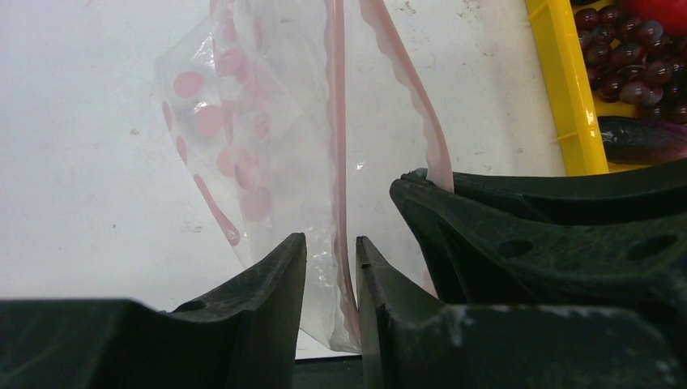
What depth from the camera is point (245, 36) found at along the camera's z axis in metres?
0.357

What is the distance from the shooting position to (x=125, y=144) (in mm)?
357

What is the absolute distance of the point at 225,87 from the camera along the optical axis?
355mm

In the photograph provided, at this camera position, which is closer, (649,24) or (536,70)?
(649,24)

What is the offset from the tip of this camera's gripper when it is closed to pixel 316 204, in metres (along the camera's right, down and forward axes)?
(-0.020, -0.011, 0.203)

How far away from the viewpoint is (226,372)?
0.186ft

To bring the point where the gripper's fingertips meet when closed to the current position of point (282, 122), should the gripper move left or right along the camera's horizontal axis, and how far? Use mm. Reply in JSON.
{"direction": "left", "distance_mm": 54}

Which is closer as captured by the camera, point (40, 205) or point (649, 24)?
point (649, 24)

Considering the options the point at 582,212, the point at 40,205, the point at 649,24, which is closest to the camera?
the point at 582,212

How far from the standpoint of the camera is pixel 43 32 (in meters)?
0.359

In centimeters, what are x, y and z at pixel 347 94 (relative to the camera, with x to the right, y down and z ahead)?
(0.6, -10.6, 35.7)

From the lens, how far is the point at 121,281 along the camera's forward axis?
35.5 centimetres

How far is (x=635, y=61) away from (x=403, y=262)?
10.72 inches

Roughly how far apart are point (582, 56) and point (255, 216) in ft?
1.071

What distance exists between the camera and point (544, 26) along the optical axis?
33.1 centimetres

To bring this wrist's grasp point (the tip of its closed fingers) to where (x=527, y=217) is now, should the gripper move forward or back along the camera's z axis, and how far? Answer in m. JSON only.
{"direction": "back", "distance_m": 0.035}

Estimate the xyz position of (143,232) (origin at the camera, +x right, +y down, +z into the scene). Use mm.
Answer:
(-202, 35, 356)

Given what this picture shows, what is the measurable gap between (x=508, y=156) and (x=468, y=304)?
275 mm

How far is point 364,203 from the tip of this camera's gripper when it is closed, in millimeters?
209

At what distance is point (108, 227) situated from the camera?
0.356m

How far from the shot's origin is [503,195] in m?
0.120

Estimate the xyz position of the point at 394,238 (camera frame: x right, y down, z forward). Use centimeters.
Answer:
(5.4, 4.0, 35.5)

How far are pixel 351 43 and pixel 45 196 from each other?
1.154 feet

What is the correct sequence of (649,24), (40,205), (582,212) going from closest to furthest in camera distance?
(582,212) → (649,24) → (40,205)

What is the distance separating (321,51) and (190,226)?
0.223 m

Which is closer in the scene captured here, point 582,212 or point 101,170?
point 582,212
